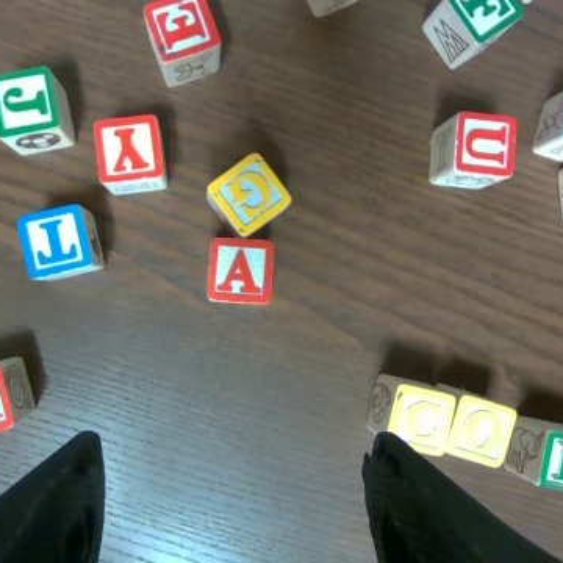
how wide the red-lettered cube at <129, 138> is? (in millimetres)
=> Approx. 30 millimetres.
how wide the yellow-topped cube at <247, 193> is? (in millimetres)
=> Approx. 33 millimetres.
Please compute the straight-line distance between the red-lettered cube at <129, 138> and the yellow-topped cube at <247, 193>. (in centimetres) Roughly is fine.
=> Approx. 6 centimetres.
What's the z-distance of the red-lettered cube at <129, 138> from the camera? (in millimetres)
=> Approx. 238 millimetres.
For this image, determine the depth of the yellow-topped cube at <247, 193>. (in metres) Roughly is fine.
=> Approx. 0.24 metres.
